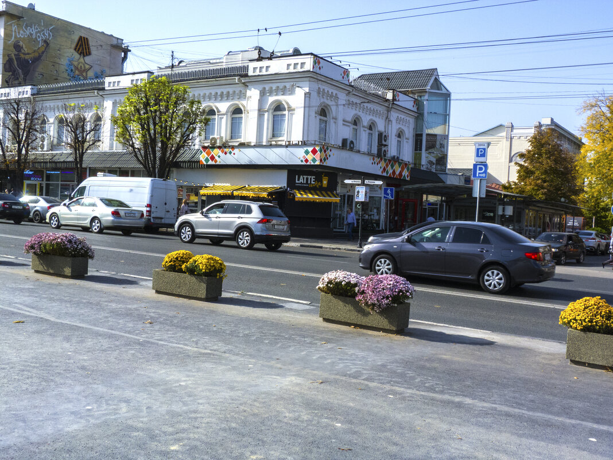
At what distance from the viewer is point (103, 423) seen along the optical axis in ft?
13.2

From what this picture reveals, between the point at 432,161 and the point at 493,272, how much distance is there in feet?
104

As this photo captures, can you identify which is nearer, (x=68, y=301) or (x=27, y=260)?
(x=68, y=301)

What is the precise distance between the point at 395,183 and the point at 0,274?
103ft

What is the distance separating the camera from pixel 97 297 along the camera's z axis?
9.18 m

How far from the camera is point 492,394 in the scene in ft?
17.4

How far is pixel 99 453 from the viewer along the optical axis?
355 centimetres

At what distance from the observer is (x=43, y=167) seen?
139 feet

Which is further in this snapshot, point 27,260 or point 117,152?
point 117,152

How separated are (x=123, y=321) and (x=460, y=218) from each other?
120 ft

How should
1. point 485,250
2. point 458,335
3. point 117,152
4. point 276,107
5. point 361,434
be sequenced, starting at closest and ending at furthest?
point 361,434, point 458,335, point 485,250, point 276,107, point 117,152

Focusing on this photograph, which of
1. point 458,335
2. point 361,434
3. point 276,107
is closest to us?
point 361,434

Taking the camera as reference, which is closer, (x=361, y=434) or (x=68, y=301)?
(x=361, y=434)

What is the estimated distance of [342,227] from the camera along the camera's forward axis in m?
35.4

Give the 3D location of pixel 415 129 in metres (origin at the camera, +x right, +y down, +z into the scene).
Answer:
(8.11, -7.45, 42.91)

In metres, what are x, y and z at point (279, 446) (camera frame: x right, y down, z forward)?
(-0.18, 1.42, 3.80)

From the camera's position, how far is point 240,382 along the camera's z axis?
5156mm

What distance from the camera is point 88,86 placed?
136ft

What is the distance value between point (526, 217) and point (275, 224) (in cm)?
2702

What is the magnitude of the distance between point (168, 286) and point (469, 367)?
18.1 feet

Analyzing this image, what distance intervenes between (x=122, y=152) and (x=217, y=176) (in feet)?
26.4

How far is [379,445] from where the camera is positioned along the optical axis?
3912 mm

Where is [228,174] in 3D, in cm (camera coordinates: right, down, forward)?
(-463, -328, 3441)
